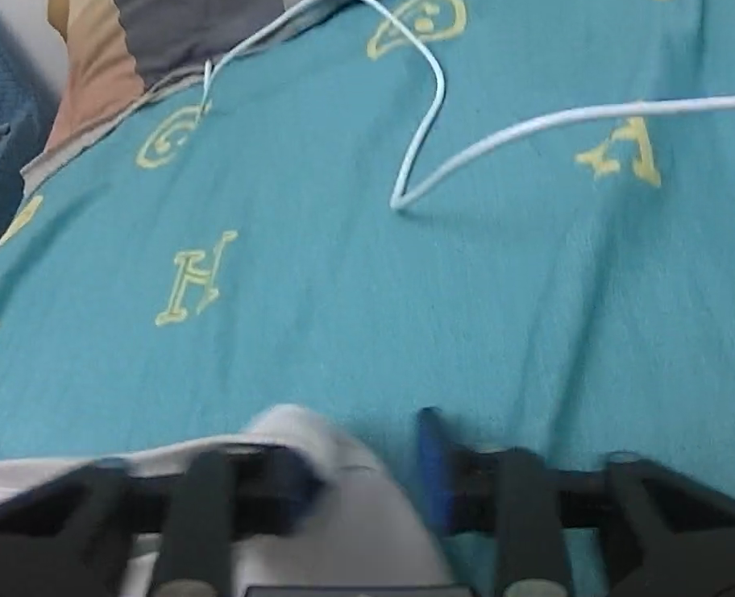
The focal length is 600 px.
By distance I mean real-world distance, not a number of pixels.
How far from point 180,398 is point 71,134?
42.3 centimetres

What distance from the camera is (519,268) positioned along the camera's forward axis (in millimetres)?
193

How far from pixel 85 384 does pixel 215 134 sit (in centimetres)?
19.0

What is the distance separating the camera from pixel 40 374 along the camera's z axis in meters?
0.282

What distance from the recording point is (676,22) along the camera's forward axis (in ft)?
0.846

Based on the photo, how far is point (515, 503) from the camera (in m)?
0.077

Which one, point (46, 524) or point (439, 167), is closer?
point (46, 524)

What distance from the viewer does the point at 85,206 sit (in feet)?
1.309

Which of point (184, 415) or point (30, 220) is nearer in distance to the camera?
point (184, 415)

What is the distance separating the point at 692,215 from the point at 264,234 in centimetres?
18.1

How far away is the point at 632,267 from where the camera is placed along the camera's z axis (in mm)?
180

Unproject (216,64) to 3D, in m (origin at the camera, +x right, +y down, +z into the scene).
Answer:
(-0.127, -0.195, 0.464)

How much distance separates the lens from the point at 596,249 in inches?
7.24

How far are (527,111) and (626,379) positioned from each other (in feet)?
0.461

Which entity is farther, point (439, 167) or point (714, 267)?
point (439, 167)

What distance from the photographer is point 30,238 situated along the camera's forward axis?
1.282 ft

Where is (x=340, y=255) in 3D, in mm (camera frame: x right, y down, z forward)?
(-11, -17, 237)

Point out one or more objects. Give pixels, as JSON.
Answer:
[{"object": "white cable", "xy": [433, 105]}, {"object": "garment", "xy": [361, 507]}]
